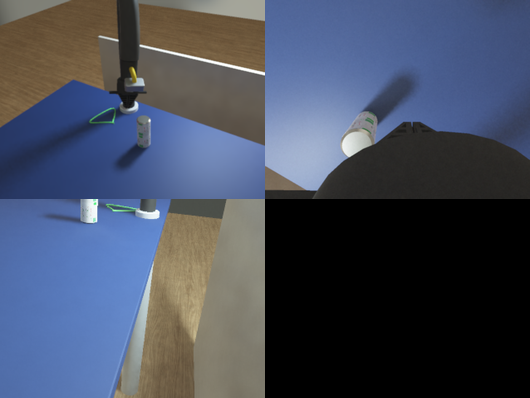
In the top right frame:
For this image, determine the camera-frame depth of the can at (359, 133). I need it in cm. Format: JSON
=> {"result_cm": 21.3}
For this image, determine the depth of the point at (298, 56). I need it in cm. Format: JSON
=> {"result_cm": 31.1}
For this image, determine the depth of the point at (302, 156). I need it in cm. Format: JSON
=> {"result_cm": 34.1}
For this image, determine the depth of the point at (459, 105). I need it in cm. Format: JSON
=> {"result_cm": 36.8}
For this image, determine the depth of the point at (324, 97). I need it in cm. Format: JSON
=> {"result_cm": 32.9}
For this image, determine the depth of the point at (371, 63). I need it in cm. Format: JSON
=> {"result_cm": 33.0}
